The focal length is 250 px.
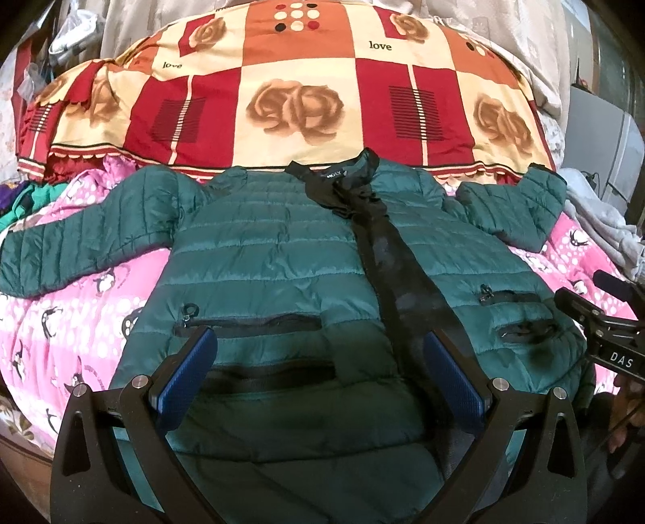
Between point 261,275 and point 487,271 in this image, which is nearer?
point 261,275

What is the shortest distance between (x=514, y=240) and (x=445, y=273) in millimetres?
242

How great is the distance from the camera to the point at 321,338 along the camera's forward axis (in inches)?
6.34

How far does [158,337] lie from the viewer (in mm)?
150

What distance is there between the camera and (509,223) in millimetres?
336

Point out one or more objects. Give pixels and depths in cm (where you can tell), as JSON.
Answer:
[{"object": "pink penguin-print bedspread", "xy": [68, 315]}, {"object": "dark green quilted puffer jacket", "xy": [281, 258], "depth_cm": 22.3}]

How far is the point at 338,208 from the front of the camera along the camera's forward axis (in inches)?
12.33

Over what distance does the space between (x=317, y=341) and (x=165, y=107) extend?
612 millimetres

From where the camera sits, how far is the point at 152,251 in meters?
0.252

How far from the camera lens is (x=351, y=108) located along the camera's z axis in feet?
1.466

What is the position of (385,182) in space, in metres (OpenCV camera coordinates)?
(0.123, -0.152, 0.433)

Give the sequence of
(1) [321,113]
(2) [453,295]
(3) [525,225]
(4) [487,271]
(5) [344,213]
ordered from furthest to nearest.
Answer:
(1) [321,113] → (3) [525,225] → (5) [344,213] → (4) [487,271] → (2) [453,295]

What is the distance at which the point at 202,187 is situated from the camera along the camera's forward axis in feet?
1.012

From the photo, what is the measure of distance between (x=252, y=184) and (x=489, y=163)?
0.540 metres

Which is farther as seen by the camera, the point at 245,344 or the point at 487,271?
the point at 487,271

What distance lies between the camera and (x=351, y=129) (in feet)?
1.497

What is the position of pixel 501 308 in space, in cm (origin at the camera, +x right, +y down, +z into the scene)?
(17.4, 4.2, 18.8)

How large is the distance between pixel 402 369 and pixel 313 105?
506mm
